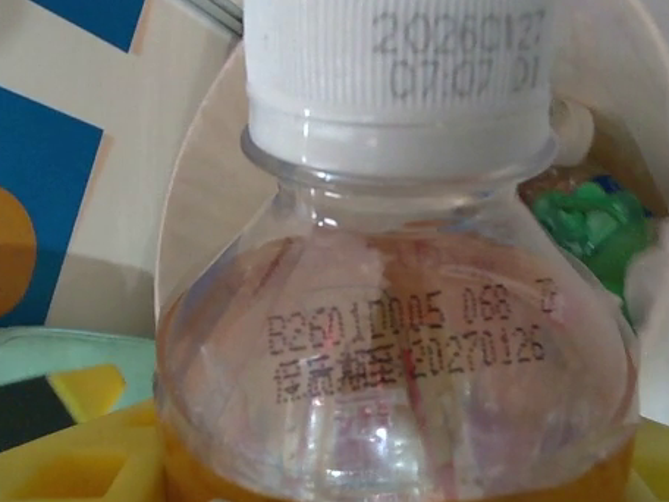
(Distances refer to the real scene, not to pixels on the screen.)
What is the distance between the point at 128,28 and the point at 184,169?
536 mm

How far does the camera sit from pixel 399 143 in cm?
6.8

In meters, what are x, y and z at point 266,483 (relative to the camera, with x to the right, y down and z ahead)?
(-0.007, 0.024, 0.061)

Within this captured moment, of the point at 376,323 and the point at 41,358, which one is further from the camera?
the point at 41,358

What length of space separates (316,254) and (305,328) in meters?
0.010

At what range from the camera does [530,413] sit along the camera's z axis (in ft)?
0.211

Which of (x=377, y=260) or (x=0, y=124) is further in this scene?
(x=0, y=124)

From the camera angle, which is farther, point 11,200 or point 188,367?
point 11,200

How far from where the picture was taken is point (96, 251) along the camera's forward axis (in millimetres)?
761

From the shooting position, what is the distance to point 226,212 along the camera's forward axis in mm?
348

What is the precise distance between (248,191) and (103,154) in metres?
0.476

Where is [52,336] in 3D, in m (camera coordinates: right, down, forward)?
(-0.293, 0.088, 0.625)

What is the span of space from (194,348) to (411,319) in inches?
1.08

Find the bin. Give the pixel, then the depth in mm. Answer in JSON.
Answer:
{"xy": [194, 217], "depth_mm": 332}

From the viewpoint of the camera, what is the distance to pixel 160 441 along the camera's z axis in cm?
7.3

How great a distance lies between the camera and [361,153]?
2.72 inches

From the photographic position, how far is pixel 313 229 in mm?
77

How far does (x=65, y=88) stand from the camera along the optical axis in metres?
0.710
